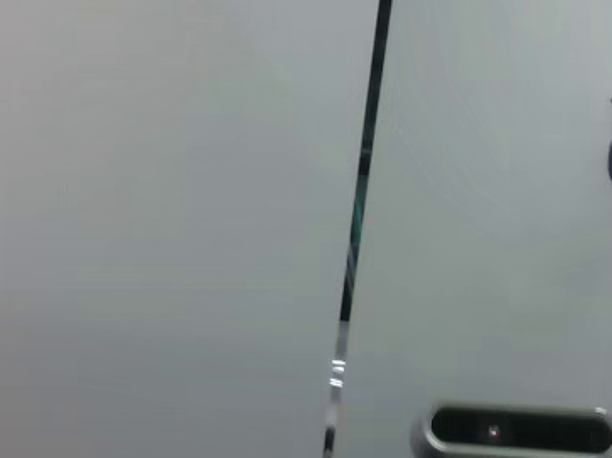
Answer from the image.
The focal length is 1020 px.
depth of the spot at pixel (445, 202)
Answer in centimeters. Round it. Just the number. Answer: 107
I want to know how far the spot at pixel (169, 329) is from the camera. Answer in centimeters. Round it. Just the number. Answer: 83
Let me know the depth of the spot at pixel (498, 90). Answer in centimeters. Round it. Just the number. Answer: 108
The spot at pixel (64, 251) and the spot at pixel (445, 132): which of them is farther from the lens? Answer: spot at pixel (445, 132)
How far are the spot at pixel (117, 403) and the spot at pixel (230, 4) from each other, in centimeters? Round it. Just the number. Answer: 35
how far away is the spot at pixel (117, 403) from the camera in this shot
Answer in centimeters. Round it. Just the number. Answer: 81
